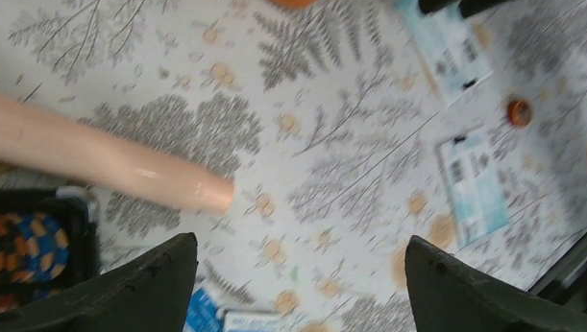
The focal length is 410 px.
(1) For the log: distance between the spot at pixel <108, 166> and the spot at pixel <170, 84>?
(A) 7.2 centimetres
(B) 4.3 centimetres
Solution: (A)
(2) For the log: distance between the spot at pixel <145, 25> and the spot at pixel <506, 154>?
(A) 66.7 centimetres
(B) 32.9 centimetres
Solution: (B)
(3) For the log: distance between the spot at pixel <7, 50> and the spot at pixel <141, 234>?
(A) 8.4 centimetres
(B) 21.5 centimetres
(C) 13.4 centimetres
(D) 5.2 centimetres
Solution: (C)
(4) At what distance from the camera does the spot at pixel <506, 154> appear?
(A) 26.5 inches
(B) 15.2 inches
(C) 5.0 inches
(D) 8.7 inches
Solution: (B)
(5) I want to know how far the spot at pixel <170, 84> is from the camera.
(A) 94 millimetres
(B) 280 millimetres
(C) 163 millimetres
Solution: (B)
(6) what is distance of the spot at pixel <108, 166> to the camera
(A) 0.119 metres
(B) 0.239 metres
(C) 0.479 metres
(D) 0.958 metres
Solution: (B)
